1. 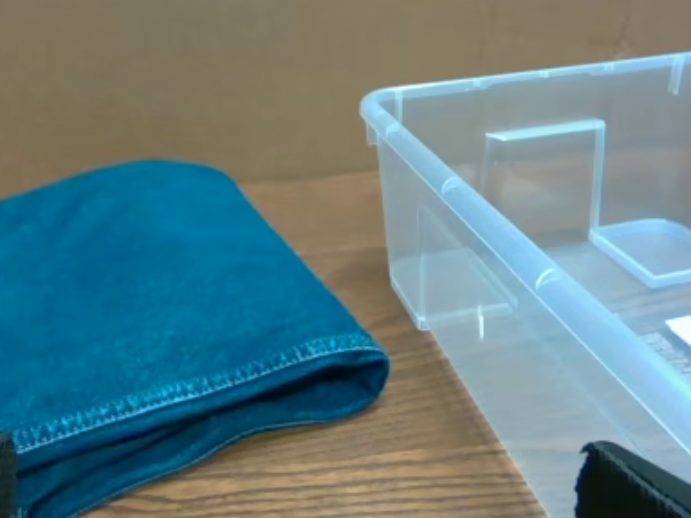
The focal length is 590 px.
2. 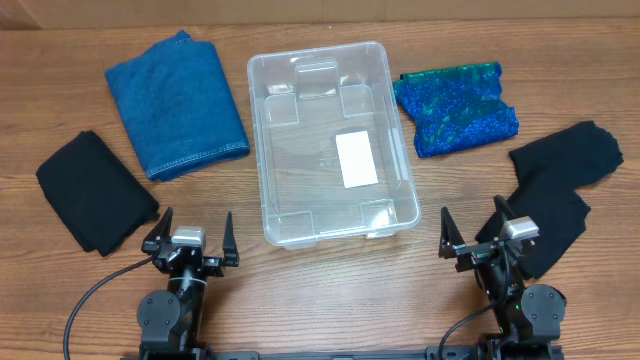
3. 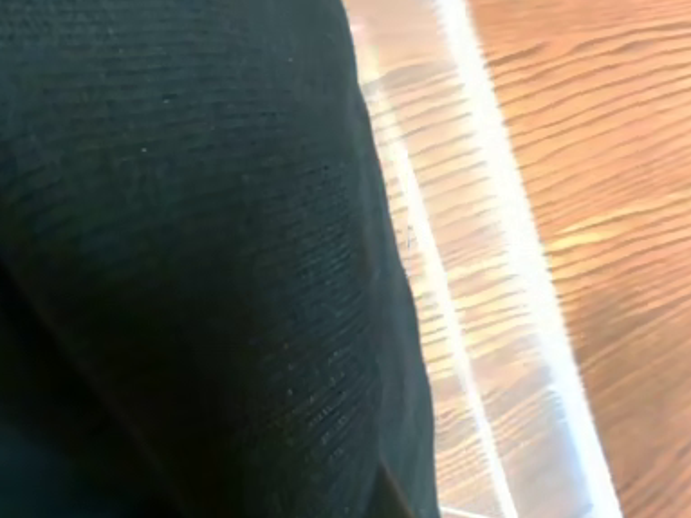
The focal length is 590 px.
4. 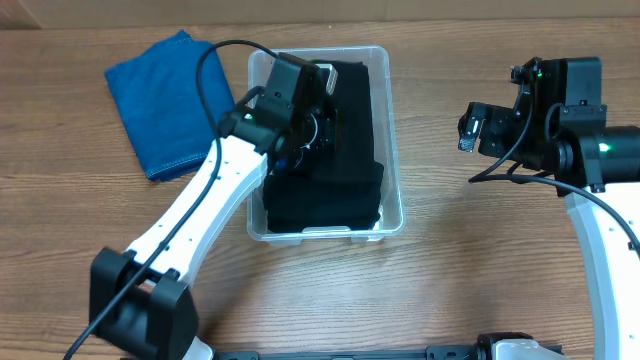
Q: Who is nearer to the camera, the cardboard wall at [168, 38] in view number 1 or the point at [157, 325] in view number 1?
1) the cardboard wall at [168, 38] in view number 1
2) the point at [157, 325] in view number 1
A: 2)
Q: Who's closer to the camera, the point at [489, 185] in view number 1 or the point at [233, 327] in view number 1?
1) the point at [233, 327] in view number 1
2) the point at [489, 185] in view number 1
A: 1)
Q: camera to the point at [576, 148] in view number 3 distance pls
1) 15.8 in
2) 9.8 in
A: 1)
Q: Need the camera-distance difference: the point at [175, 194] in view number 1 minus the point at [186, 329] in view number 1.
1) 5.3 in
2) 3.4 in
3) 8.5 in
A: 1)
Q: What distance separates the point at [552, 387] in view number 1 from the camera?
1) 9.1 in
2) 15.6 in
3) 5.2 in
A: 1)
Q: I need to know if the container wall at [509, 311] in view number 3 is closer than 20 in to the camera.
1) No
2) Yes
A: 2)
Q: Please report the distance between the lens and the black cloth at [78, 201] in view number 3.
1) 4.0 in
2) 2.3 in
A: 2)
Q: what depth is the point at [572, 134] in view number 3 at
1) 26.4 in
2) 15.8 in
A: 2)
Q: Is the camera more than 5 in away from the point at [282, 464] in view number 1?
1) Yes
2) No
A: 1)
